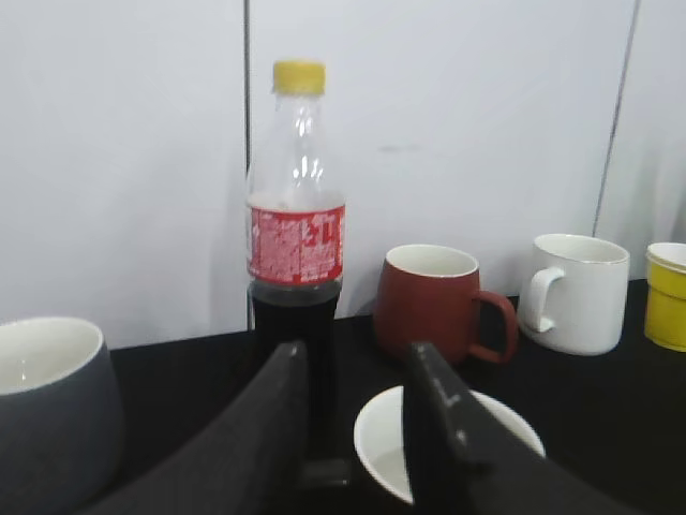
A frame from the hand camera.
> At which pixel can you see the cola bottle, and how far away, in centimetres?
(296, 225), 29.5 centimeters
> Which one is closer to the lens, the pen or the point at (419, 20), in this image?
Not visible
